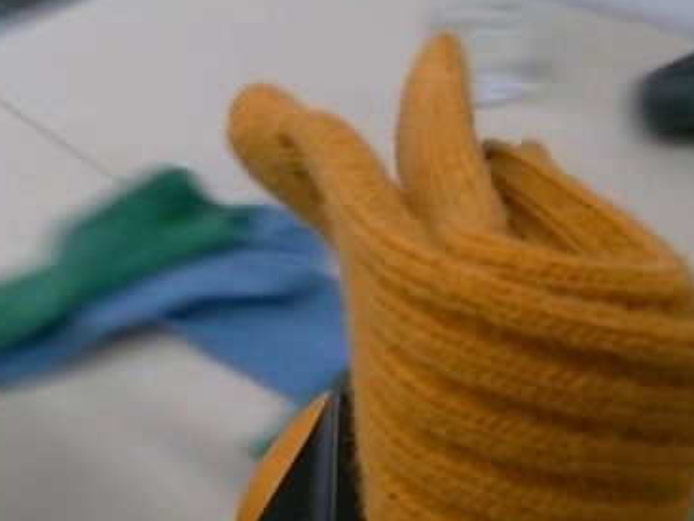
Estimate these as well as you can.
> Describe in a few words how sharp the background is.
Blurry and out of focus.
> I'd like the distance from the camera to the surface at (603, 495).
0.052 m
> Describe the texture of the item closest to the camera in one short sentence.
It has a knitted texture with fine ribbed lines and folds.
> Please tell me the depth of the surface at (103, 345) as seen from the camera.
0.382 m
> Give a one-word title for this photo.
Fabrics
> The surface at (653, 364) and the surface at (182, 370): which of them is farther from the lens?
the surface at (182, 370)
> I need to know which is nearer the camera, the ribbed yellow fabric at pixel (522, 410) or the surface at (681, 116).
the ribbed yellow fabric at pixel (522, 410)
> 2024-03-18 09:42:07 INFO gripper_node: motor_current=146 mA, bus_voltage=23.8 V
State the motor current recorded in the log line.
146 mA
